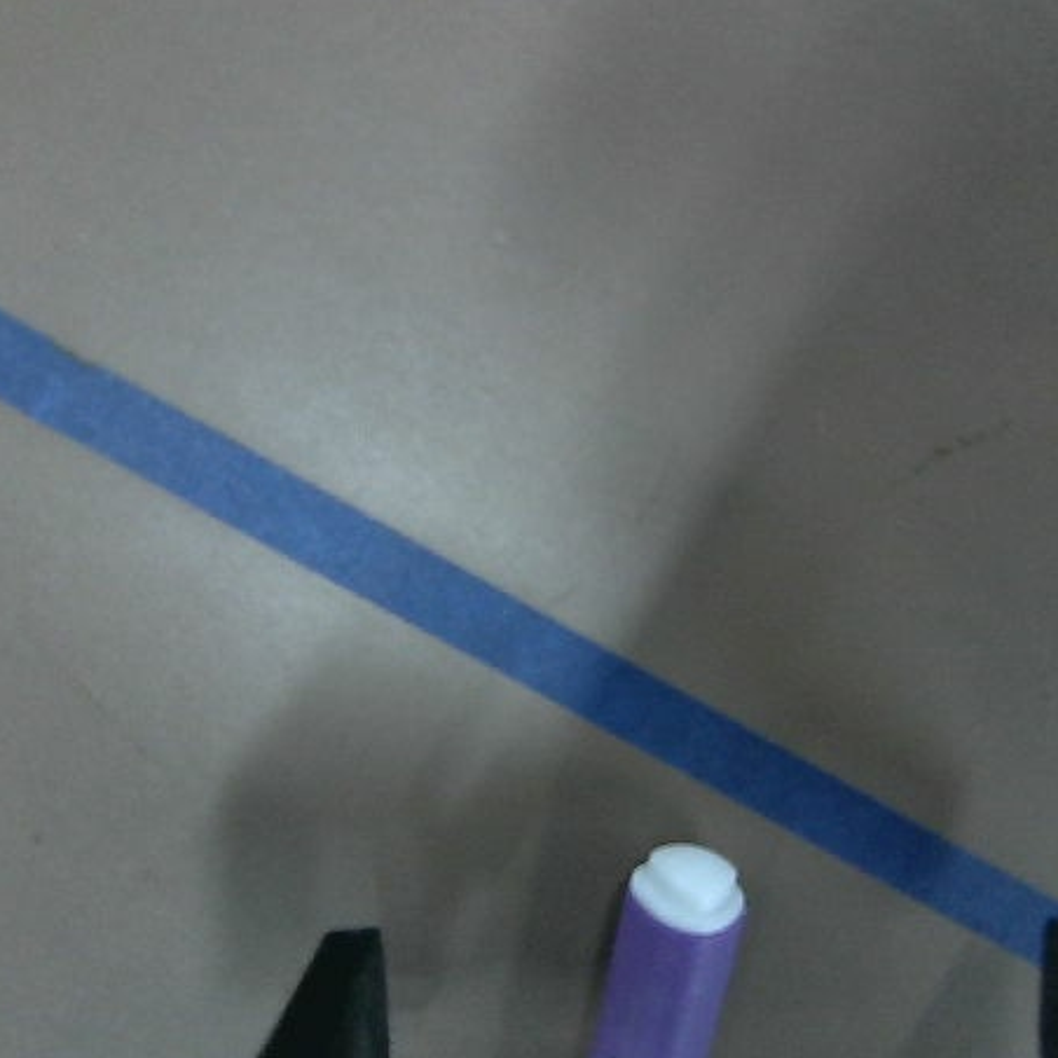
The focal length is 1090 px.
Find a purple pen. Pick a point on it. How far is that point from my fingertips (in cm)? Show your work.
Where the fingertips would meet: pixel (706, 948), depth ≈ 16.0 cm
Purple pen: pixel (686, 904), depth ≈ 14.1 cm
Forward = object depth - fingertip depth = 14.1 - 16.0 = -1.9 cm
Right of the fingertips ≈ -0.4 cm
Down from the fingertips ≈ -1.3 cm
Total distance = √(forward² + right² + down²) = √((-1.9)² + (-0.4)² + (-1.3)²) = 2.3 cm
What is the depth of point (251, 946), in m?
0.151
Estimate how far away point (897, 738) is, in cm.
14.9
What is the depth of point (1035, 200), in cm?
13.4
